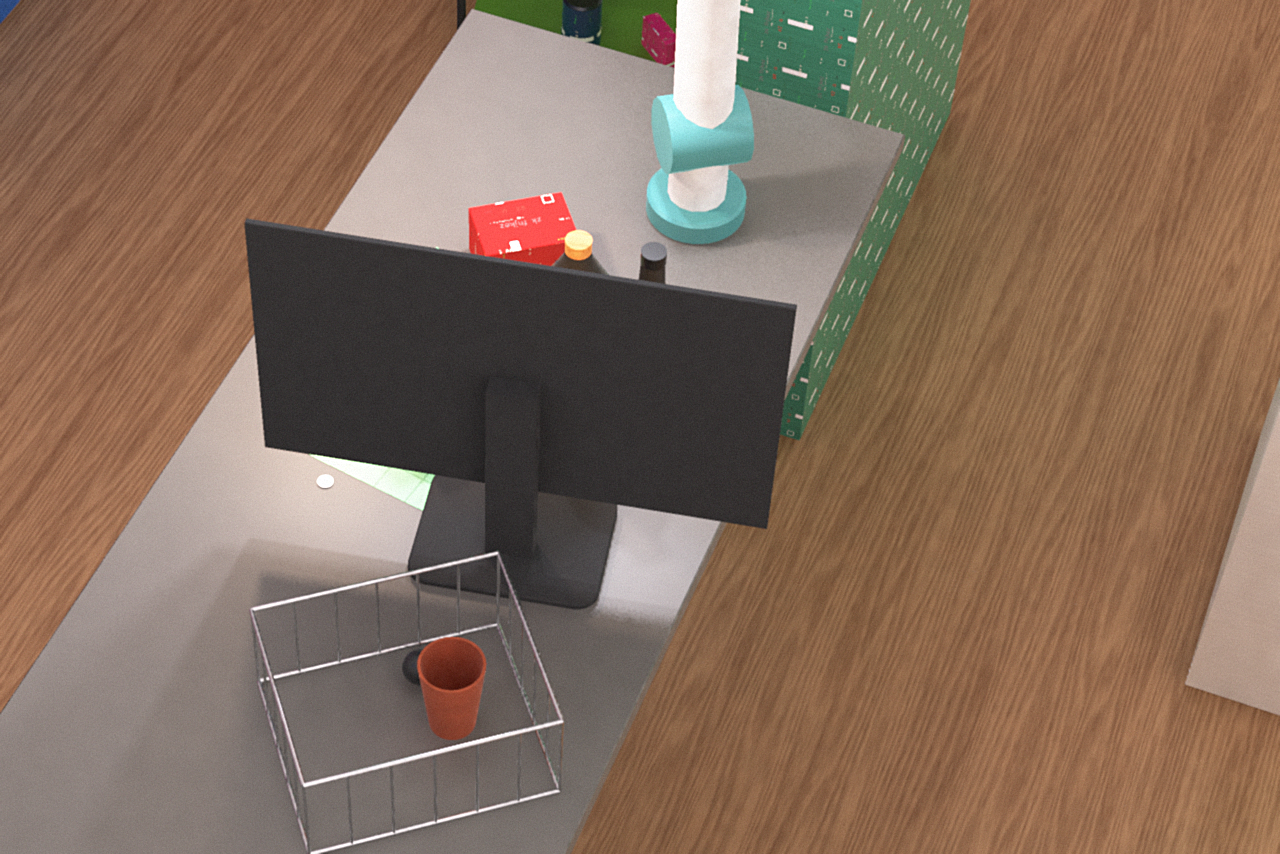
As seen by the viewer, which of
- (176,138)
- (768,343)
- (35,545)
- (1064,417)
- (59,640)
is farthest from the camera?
(176,138)

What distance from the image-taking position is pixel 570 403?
9.273 ft

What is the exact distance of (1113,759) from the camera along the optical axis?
3974mm

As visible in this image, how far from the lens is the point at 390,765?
266.0 cm

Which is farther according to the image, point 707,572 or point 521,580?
point 707,572

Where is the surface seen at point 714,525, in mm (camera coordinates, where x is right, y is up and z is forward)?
(86, -114, 3055)

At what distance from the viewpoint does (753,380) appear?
275.0 centimetres

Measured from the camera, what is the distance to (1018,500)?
430.0 cm

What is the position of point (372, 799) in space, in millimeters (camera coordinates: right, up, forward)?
(-283, -394, 2789)

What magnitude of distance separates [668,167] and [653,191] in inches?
3.83

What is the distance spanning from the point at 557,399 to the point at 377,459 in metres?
0.251

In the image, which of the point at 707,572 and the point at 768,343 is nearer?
the point at 768,343

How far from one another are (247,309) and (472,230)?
1.301m

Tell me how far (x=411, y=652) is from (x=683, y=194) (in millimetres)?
768

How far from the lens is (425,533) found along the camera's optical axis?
3014 millimetres

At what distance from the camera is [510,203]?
3.285 m

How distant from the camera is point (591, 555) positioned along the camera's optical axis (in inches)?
118.27
